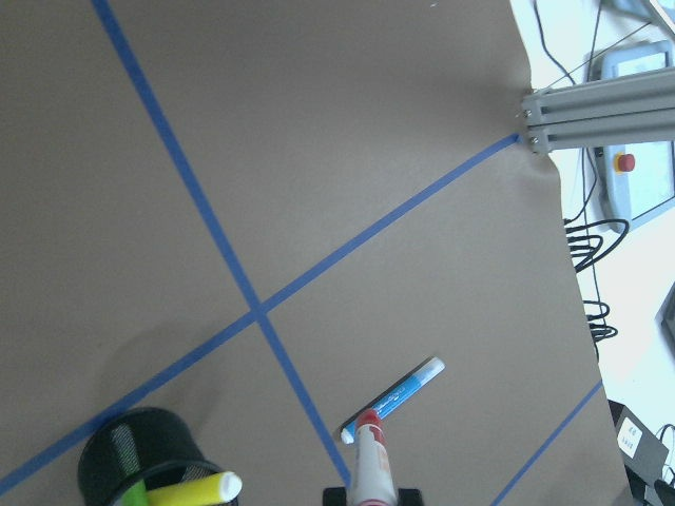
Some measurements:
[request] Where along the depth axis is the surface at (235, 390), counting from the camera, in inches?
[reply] The surface at (235, 390) sits about 16.2in away.
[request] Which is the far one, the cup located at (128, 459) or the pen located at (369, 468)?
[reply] The cup is the farther one.
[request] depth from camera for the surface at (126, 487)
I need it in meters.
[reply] Somewhere near 0.290m.
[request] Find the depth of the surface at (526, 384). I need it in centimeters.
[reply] The camera is 61.9cm from the surface at (526, 384).
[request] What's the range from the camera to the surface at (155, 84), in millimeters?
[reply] The depth is 353mm.
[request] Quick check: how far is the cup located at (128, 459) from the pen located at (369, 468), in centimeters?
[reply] Looks like 21.2cm.
